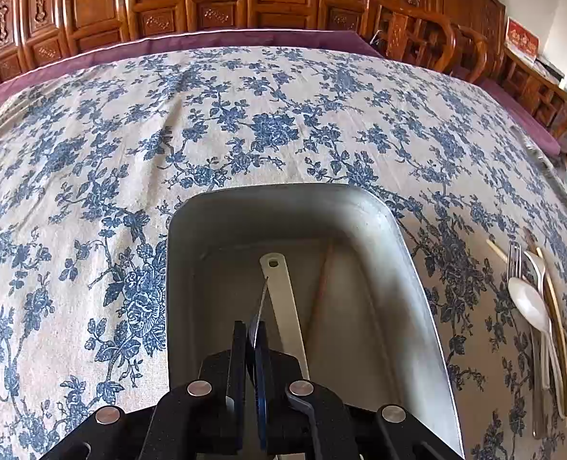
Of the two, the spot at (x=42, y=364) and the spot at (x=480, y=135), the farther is the spot at (x=480, y=135).
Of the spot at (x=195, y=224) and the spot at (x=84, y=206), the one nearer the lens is the spot at (x=195, y=224).
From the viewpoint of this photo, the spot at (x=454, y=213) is twenty-five centimetres away.
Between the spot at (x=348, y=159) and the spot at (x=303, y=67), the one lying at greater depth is the spot at (x=303, y=67).
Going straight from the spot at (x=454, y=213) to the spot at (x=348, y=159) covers twelve centimetres.
